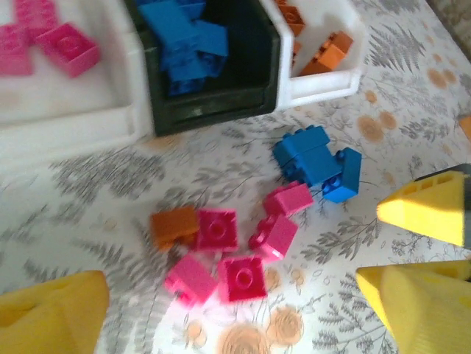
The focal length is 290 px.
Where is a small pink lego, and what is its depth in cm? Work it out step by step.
Pixel: (68, 47)
Opposite edges: (54, 63), (82, 34)
Size in pixels = √((82 - 54)² + (63 - 34)²) = 40 px
Physical size ≈ 3.4 cm
Distance = focal length × physical size / size in pixels = 290 × 3.4 / 40 = 24.6 cm
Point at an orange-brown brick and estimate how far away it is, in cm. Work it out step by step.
Pixel: (172, 226)
Opposite edges: (151, 233), (198, 223)
Size in pixels = √((198 - 151)² + (233 - 223)²) = 48 px
Physical size ≈ 3.3 cm
Distance = focal length × physical size / size in pixels = 290 × 3.3 / 48 = 19.9 cm
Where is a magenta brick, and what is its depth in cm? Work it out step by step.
Pixel: (241, 273)
Opposite edges: (238, 257), (244, 300)
Size in pixels = √((244 - 238)² + (300 - 257)²) = 43 px
Physical size ≈ 3.1 cm
Distance = focal length × physical size / size in pixels = 290 × 3.1 / 43 = 20.9 cm
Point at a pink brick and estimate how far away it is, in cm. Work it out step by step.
Pixel: (188, 279)
Opposite edges: (174, 266), (207, 299)
Size in pixels = √((207 - 174)² + (299 - 266)²) = 47 px
Physical size ≈ 3.1 cm
Distance = focal length × physical size / size in pixels = 290 × 3.1 / 47 = 19.1 cm
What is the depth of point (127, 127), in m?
0.21
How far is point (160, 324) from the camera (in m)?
0.20
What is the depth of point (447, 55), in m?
0.51
